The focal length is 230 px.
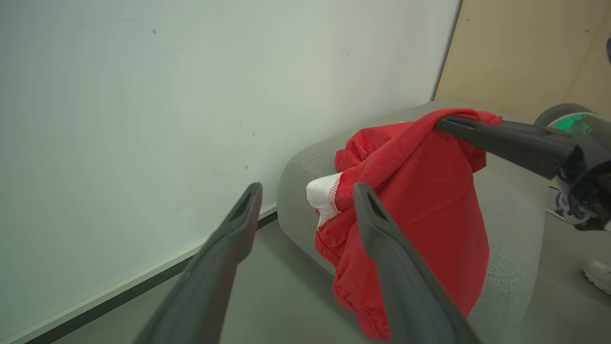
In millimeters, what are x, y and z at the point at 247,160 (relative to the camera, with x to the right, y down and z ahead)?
(-170, -65, 663)

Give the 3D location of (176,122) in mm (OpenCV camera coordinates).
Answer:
(-278, -130, 489)

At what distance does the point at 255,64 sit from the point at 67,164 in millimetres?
428

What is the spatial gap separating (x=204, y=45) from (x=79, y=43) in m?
0.20

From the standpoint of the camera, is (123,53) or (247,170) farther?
(247,170)

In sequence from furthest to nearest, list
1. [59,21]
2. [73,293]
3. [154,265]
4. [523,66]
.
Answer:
[523,66], [154,265], [73,293], [59,21]

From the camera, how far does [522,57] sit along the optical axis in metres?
0.99

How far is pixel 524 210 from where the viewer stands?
438 mm

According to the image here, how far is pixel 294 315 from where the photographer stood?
23.13 inches

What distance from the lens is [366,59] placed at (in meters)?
0.84

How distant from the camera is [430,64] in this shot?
125.0cm

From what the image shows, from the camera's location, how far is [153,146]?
1.562ft

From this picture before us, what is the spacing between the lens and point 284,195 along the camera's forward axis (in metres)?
0.61

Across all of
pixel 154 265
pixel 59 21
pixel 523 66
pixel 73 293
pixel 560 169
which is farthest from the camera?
pixel 523 66

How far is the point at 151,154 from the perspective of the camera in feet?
1.57

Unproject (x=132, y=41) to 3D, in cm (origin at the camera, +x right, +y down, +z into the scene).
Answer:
(-30.0, -24.5, 38.1)

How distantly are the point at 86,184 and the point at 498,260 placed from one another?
73.8cm

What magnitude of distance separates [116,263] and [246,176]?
0.38 m

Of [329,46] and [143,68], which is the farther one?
[329,46]

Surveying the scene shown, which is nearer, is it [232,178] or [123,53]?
[123,53]

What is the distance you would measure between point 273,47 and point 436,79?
1244 millimetres

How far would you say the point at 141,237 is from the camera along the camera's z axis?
0.54 metres

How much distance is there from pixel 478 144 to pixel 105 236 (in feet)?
2.17
